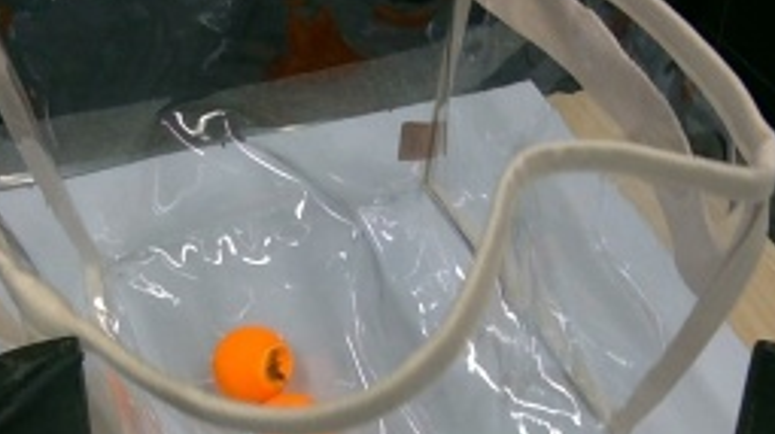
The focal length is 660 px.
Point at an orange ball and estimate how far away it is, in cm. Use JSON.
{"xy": [250, 356], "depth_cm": 33.3}
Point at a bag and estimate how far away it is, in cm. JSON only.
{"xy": [299, 165], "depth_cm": 43.6}
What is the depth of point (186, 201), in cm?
40.3
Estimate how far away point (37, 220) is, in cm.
40.5
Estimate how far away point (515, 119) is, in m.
0.485
